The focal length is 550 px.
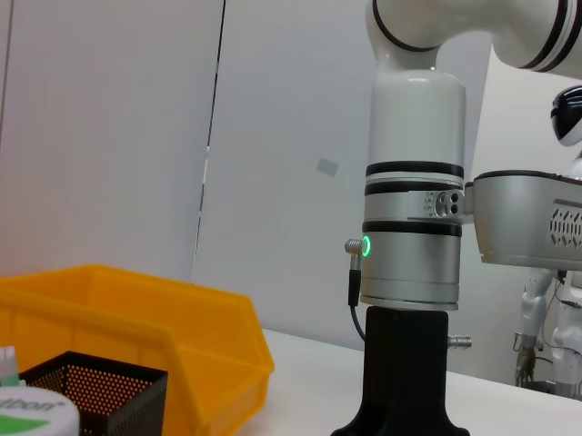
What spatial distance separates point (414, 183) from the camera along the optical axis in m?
0.360

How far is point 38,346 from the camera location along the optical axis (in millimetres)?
444

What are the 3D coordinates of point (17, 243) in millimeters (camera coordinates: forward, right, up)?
(546, -261, -23)

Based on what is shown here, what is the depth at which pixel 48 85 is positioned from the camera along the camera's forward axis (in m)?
0.558

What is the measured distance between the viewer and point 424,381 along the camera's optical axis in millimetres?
360

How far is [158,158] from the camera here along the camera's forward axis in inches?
30.17

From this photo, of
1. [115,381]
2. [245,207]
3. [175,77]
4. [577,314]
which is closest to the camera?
[115,381]

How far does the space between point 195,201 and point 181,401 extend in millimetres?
525

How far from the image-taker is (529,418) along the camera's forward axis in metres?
0.642

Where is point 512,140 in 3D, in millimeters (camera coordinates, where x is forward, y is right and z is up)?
(2529, 1029, 364)

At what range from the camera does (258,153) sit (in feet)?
2.864

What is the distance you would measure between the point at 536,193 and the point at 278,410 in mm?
358

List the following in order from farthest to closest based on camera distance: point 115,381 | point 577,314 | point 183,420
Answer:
point 577,314, point 183,420, point 115,381

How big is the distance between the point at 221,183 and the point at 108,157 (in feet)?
0.831

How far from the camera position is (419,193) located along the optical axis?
1.178ft

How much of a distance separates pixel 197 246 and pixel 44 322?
47.0 cm

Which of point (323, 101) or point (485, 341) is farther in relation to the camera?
point (485, 341)

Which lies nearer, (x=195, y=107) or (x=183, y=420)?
(x=183, y=420)

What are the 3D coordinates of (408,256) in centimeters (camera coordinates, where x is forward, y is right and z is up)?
(35.9, 8.0, -2.3)

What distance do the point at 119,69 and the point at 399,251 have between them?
17.77 inches

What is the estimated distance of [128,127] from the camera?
69.2 centimetres

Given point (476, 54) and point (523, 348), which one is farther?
point (523, 348)

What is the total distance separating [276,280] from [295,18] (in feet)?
1.329
